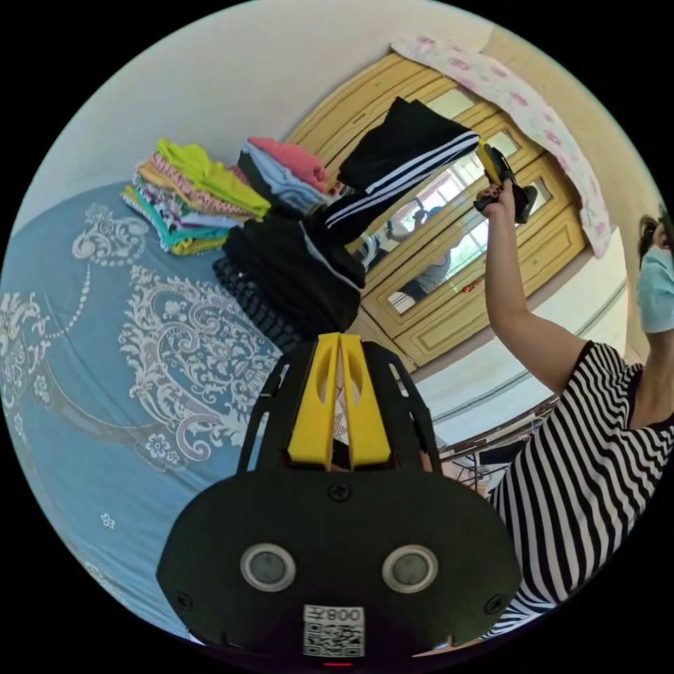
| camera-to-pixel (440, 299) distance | 118.0 cm |
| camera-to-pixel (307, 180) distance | 63.5 cm |
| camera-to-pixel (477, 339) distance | 127.7 cm |
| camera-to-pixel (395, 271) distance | 116.9 cm |
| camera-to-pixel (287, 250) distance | 46.2 cm |
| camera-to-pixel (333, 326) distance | 42.1 cm |
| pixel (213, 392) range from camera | 30.7 cm |
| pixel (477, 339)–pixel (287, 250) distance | 142.6 cm |
